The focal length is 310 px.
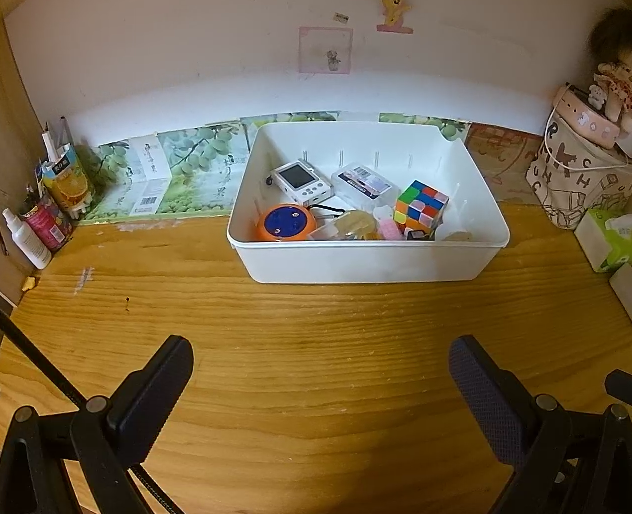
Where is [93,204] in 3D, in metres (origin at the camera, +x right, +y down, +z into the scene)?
(-0.434, -0.098, 0.475)

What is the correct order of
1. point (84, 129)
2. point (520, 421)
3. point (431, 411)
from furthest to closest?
point (84, 129) > point (431, 411) > point (520, 421)

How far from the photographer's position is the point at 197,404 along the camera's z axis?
0.917ft

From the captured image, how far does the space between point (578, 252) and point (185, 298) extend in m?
0.616

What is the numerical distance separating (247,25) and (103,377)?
486 millimetres

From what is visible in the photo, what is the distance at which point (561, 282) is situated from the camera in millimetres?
349

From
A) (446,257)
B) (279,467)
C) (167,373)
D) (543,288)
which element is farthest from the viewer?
(543,288)

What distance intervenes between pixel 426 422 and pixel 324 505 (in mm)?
130

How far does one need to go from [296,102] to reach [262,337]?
327 millimetres

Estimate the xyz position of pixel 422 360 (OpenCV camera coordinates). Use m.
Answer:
(0.114, 0.113, 0.304)

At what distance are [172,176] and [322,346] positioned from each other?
409mm

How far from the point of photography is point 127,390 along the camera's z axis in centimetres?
7.1

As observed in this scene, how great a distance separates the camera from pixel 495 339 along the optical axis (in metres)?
0.310

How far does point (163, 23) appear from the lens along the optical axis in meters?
0.290

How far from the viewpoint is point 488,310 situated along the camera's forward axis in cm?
33.4

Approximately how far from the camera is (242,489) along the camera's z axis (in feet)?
0.741

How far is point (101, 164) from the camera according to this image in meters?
0.470

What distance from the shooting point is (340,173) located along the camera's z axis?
43.7 centimetres

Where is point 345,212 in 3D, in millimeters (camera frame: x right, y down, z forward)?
(40, -60, 413)

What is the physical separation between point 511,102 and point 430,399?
1.509 feet

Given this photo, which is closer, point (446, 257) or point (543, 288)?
point (446, 257)

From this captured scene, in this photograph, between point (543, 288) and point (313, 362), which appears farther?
point (543, 288)

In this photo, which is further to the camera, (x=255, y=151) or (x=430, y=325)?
(x=255, y=151)
